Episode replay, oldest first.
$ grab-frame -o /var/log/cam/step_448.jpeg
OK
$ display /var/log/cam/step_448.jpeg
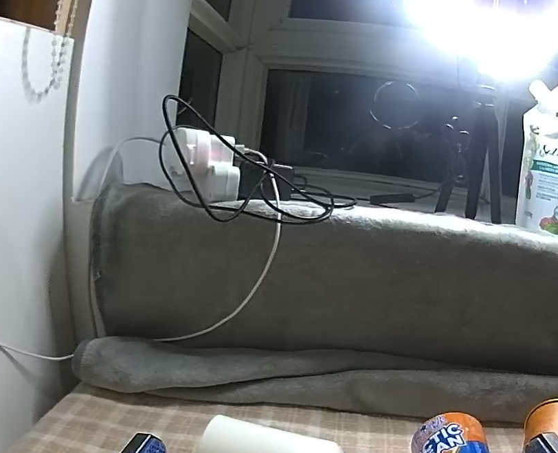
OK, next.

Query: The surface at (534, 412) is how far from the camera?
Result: approx. 30.8cm
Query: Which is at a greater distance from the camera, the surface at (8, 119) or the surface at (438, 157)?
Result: the surface at (438, 157)
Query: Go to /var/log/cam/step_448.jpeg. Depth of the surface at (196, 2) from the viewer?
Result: approx. 74.9cm
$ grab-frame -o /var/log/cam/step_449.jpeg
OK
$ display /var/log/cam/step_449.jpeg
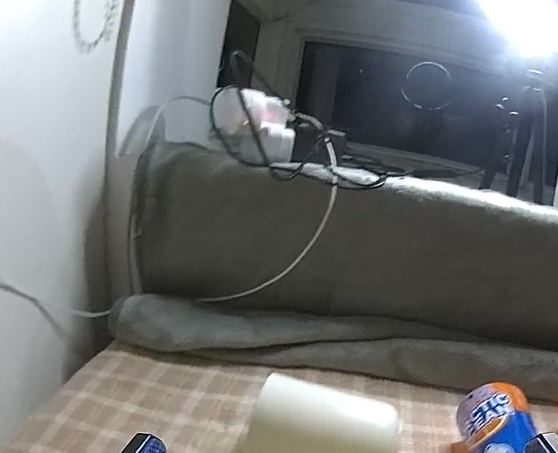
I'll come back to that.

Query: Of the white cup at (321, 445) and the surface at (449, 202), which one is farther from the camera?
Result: the surface at (449, 202)
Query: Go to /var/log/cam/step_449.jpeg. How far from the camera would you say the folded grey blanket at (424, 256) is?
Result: approx. 41.3cm
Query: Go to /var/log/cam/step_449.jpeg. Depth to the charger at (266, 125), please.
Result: approx. 44.0cm
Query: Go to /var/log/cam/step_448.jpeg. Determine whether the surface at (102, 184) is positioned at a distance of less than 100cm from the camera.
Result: yes
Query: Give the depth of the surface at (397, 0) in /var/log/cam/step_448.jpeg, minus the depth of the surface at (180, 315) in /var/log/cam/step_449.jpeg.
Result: 62.9cm
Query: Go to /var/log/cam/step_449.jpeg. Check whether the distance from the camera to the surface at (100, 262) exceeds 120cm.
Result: no
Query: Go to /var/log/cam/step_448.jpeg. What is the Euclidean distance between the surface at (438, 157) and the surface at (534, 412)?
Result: approx. 95.4cm
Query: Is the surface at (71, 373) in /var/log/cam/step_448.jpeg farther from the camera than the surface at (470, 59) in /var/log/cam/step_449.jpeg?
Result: no
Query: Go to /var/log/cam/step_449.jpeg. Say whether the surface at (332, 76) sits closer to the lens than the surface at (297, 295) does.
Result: no
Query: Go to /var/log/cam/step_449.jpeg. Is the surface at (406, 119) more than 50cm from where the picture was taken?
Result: yes
